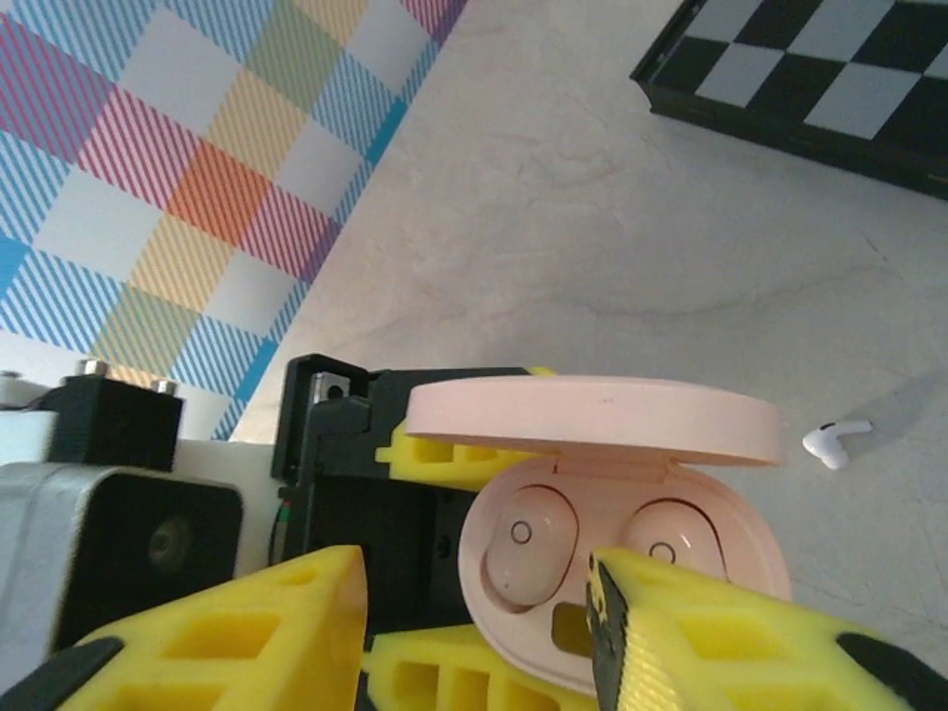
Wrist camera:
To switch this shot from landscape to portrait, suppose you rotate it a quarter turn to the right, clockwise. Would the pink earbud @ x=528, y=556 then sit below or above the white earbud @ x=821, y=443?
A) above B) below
A
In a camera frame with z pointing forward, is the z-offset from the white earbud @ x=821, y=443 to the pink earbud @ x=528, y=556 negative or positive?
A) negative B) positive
A
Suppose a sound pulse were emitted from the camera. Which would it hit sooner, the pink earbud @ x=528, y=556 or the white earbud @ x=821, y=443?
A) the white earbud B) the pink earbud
B
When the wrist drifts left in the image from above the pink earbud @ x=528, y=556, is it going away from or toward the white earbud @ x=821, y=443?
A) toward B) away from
B
